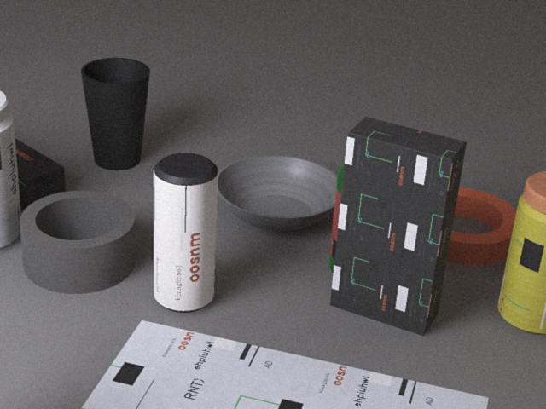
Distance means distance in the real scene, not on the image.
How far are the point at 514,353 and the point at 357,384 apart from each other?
0.147 meters

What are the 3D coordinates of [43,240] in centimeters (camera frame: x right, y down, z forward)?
(-20.0, 3.2, 89.3)

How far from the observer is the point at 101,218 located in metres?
0.969

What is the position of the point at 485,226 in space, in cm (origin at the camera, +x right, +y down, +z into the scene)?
(21.8, 2.2, 105.3)

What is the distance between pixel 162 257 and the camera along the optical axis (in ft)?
2.847

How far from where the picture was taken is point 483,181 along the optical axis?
1139 mm

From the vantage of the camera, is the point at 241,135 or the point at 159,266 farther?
the point at 241,135

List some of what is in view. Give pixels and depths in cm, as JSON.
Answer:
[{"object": "can", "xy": [184, 231], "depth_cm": 84.7}, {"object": "cup", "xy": [116, 110], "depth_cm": 106.8}]

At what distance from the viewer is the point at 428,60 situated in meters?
1.450

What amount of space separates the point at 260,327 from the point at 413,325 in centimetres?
13.2

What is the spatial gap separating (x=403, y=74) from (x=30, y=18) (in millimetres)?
555

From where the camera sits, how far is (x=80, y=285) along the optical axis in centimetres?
90.5

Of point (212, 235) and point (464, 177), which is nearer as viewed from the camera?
point (212, 235)

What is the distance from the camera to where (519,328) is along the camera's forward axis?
893 mm

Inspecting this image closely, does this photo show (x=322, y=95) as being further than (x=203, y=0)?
No

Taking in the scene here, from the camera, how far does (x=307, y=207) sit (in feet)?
3.471

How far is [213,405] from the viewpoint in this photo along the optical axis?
0.791 m

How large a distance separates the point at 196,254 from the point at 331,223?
21.8 cm
